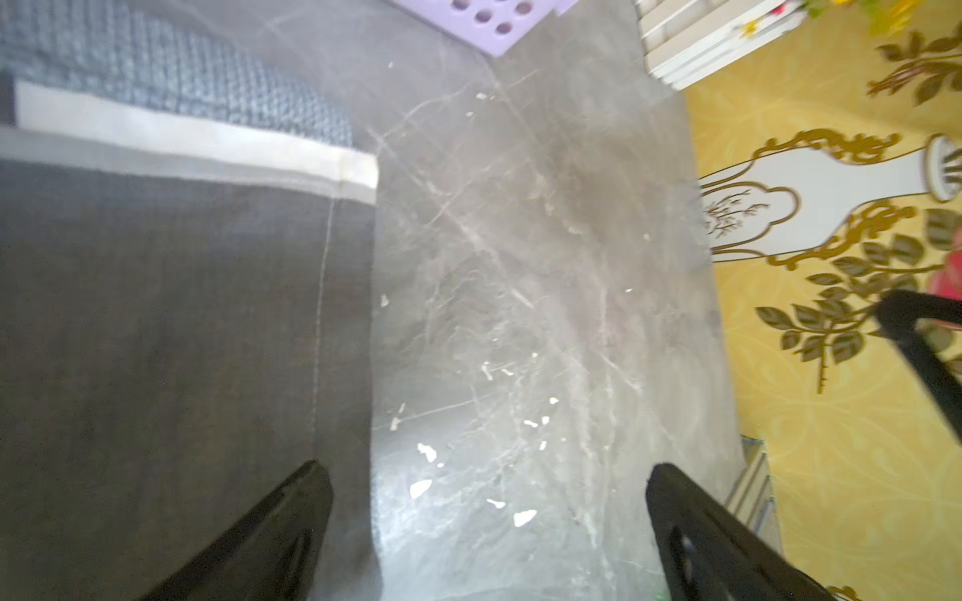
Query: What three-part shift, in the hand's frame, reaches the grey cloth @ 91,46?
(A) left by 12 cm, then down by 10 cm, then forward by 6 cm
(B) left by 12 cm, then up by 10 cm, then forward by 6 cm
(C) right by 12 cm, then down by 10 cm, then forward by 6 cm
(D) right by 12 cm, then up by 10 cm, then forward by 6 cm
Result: (B) left by 12 cm, then up by 10 cm, then forward by 6 cm
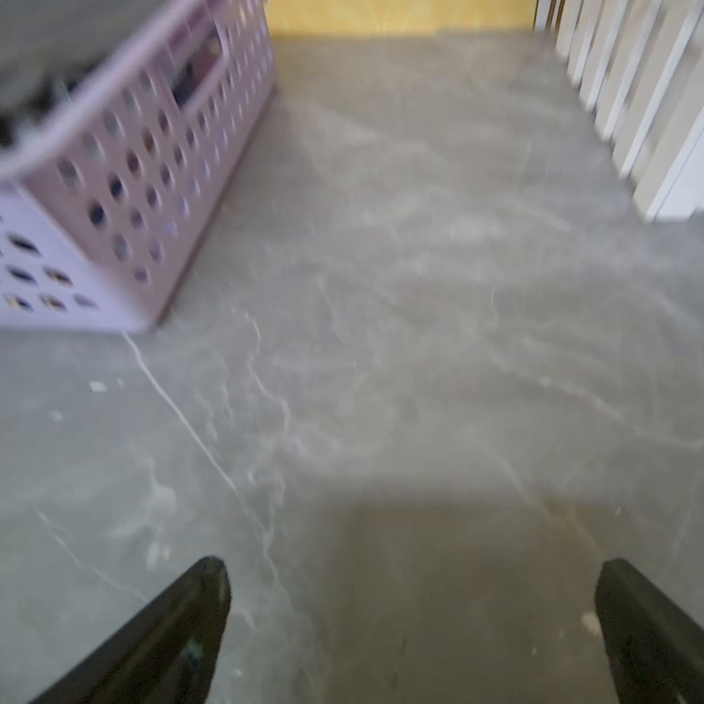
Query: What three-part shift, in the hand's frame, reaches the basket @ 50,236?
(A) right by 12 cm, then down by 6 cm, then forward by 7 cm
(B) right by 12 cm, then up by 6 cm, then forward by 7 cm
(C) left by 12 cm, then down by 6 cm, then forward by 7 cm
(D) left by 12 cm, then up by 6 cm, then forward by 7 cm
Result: (D) left by 12 cm, then up by 6 cm, then forward by 7 cm
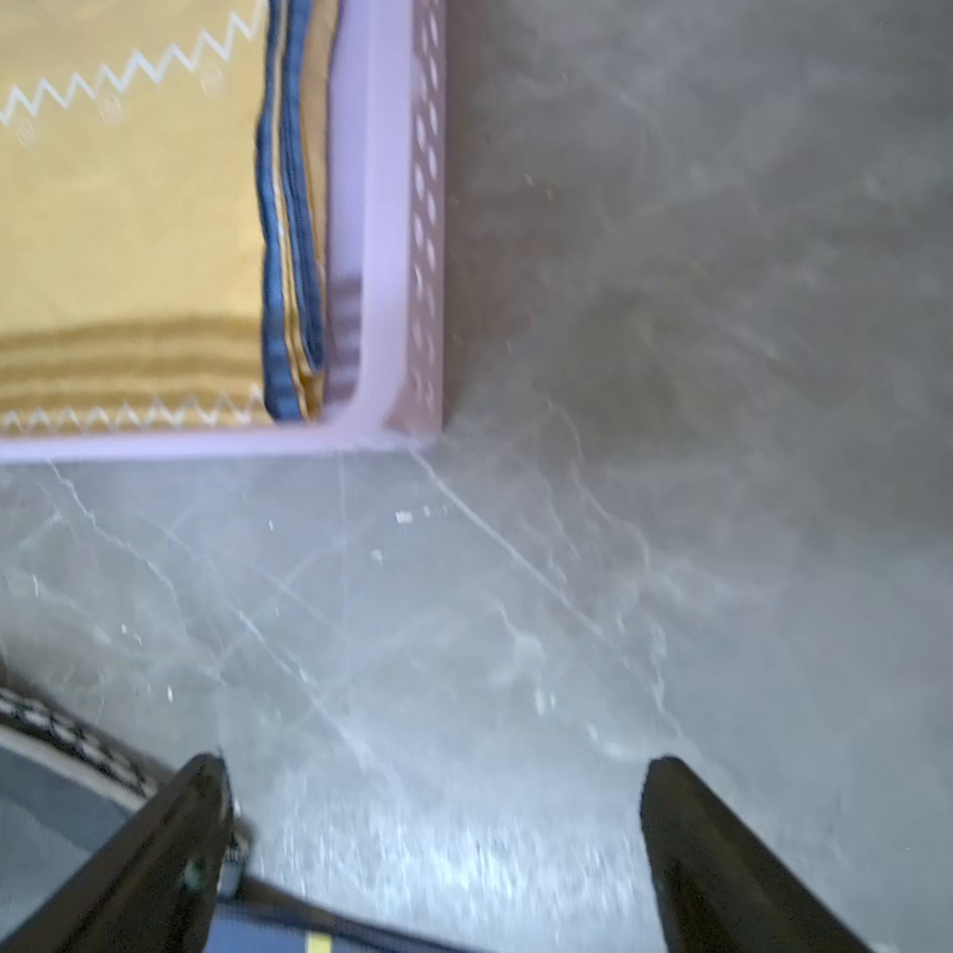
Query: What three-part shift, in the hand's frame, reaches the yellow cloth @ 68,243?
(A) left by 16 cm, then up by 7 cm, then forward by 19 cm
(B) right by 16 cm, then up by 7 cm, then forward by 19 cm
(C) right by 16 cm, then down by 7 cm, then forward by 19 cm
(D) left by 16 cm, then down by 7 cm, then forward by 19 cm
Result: (A) left by 16 cm, then up by 7 cm, then forward by 19 cm
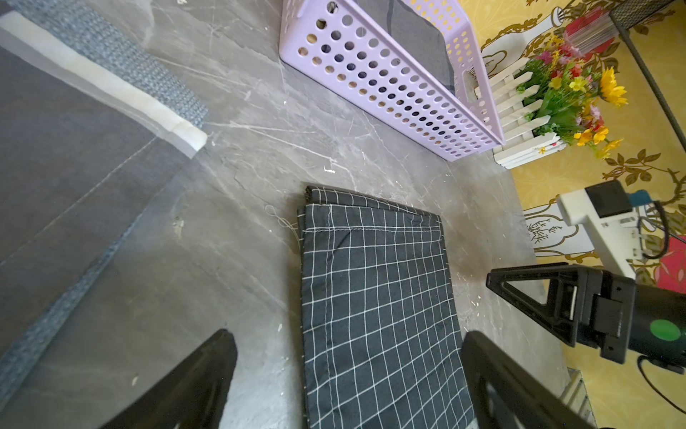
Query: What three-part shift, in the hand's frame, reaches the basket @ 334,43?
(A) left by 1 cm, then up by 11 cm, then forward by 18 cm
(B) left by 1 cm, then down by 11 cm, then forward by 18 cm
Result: (A) left by 1 cm, then up by 11 cm, then forward by 18 cm
